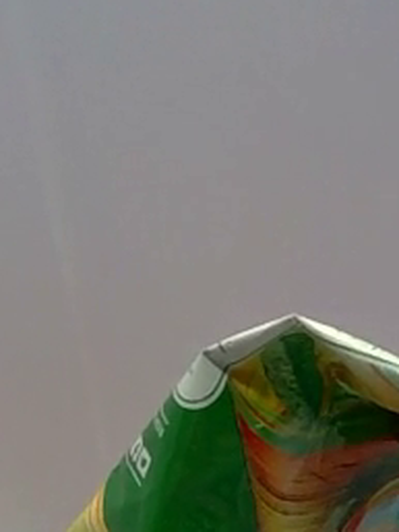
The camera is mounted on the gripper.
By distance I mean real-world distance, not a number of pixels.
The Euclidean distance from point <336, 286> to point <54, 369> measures 10.8 in.
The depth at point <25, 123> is 27.8 in.
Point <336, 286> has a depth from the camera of 26.6 in.
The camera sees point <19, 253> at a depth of 29.2 in.
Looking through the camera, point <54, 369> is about 30.3 in away.
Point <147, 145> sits 27.0 in from the camera.
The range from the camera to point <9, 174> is 28.5 in.
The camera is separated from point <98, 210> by 28.0 in.
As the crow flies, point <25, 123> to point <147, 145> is 4.0 in.
